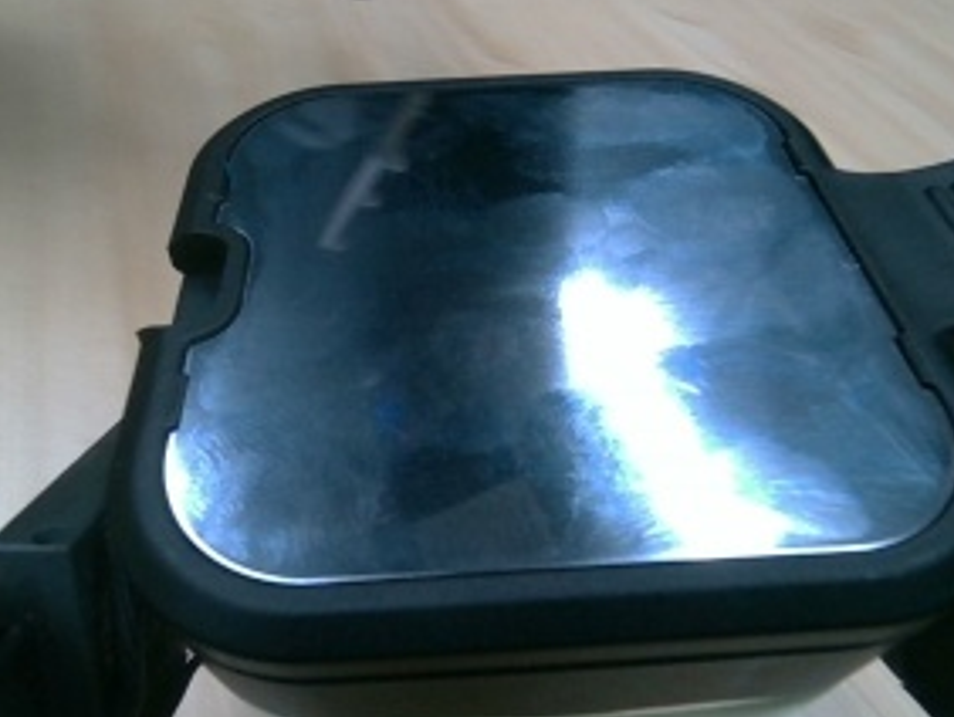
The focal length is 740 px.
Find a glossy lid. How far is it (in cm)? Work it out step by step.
Location: (556, 366)
Endpoints: (193, 345), (879, 304)
Span in the image = sqrt((879 - 193)^2 + (345 - 304)^2) = 687 px
Real span: about 6.5 cm
Depth = focal length * real span / span in the image = 740 * 6.5 / 687 = 7.0 cm
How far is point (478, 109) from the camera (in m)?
0.086
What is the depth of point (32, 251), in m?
0.238
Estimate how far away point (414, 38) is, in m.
0.333
